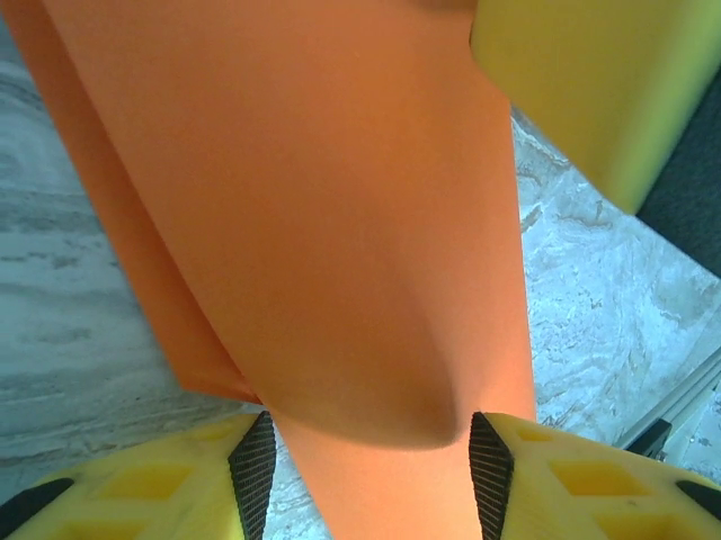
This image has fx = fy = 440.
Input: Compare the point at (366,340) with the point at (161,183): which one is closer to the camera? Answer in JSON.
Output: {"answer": "point at (161,183)"}
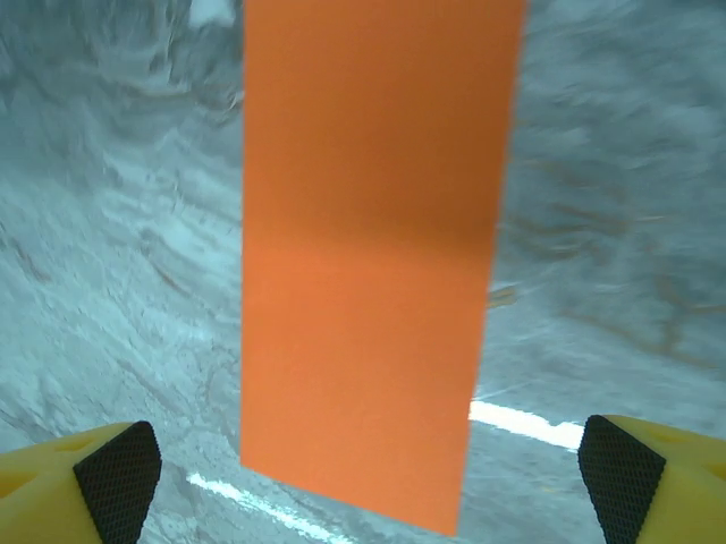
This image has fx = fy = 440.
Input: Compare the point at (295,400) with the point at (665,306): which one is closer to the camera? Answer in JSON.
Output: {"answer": "point at (665,306)"}
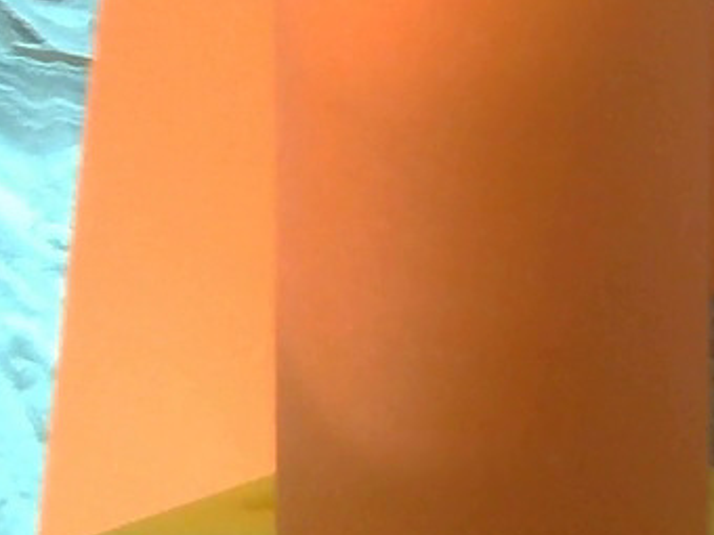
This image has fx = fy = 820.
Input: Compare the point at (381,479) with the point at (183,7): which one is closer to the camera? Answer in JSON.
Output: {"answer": "point at (381,479)"}
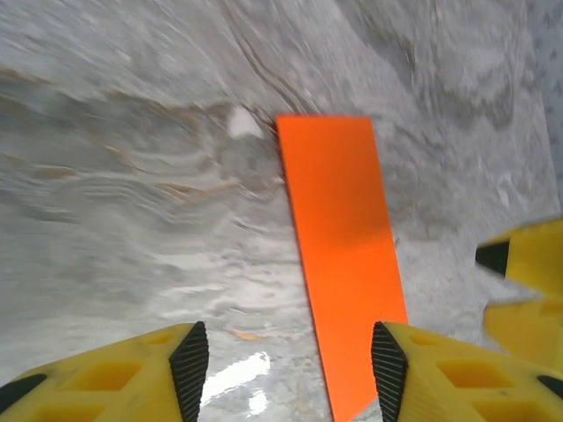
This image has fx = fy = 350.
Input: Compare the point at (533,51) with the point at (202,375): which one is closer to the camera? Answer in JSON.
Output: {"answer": "point at (202,375)"}
